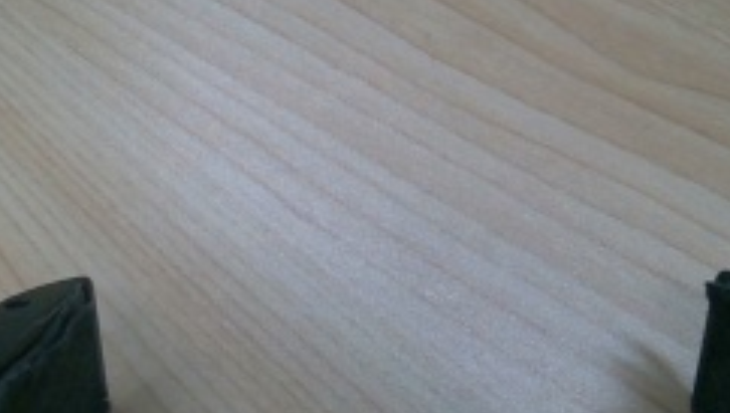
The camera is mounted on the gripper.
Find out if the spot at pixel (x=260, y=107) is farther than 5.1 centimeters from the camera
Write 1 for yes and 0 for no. 1
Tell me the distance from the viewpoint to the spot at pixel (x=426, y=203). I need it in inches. 4.6 inches.
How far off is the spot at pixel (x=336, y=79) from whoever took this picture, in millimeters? 131 millimeters.
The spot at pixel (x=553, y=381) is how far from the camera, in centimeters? 10.2 centimeters.
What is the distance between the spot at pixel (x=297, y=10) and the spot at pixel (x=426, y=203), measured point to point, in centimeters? 5.3 centimeters.
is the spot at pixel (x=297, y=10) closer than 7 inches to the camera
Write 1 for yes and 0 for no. 1
